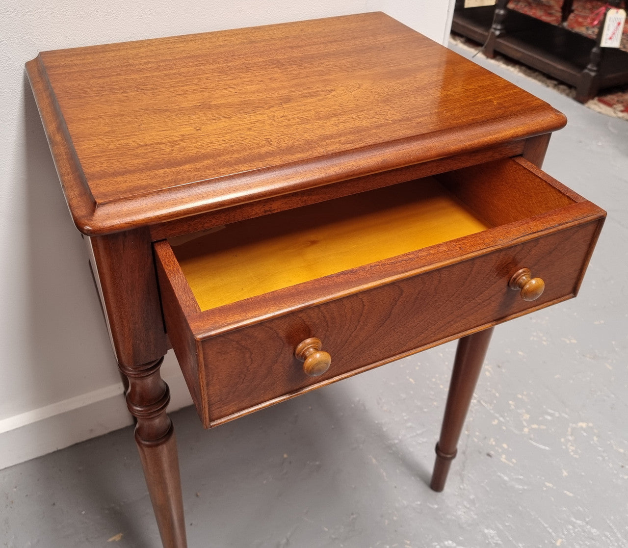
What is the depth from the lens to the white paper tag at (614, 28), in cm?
199.0
